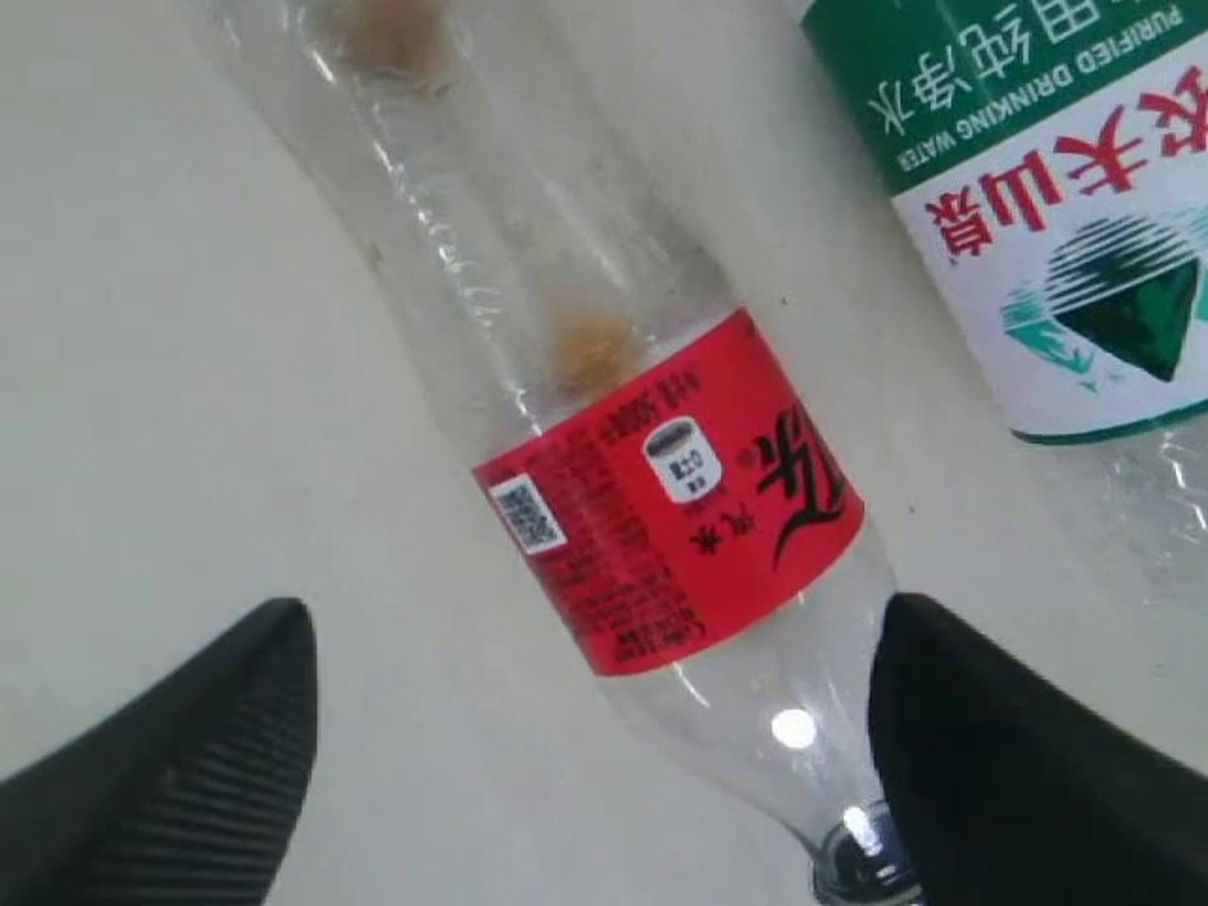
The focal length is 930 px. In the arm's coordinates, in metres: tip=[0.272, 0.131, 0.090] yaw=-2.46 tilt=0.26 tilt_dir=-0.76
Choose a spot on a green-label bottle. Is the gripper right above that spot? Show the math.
Green-label bottle: pixel (1020, 248)
Going straight down, the gripper lands at: (601, 576)
Error right in the image ≈ 0.069 m
Error up in the image ≈ 0.057 m
Image right, in the arm's axes = (cos(yaw), sin(yaw)) = (cos(-2.46), sin(-2.46)) = (-0.777, -0.630)
Image up, in the arm's axes = (-sin(yaw), cos(yaw)) = (0.630, -0.777)
Move = error right * image right + error up * image up = 0.069 * (-0.777, -0.630) + 0.057 * (0.630, -0.777) = (-0.018, -0.088) m
New position = tip + move = (0.272, 0.131) + (-0.018, -0.088) = (0.254, 0.043) m
Length of the move = sqrt((-0.018)^2 + (-0.088)^2) = 0.090 m
Lined up (within 0.02 m)? 0.090 >= 0.02, so no
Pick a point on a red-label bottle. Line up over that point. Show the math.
Red-label bottle: pixel (663, 491)
Going straight down, the gripper lands at: (601, 576)
Error right in the image ≈ 0.010 m
Error up in the image ≈ 0.015 m
Image right, in the arm's axes = (cos(yaw), sin(yaw)) = (cos(-2.46), sin(-2.46)) = (-0.777, -0.630)
Image up, in the arm's axes = (-sin(yaw), cos(yaw)) = (0.630, -0.777)
Move = error right * image right + error up * image up = 0.010 * (-0.777, -0.630) + 0.015 * (0.630, -0.777) = (0.002, -0.018) m
New position = tip + move = (0.272, 0.131) + (0.002, -0.018) = (0.274, 0.113) m
Length of the move = sqrt(0.002^2 + (-0.018)^2) = 0.018 m
Lined up to begin with (within 0.02 m)? 0.018 < 0.02, so yes
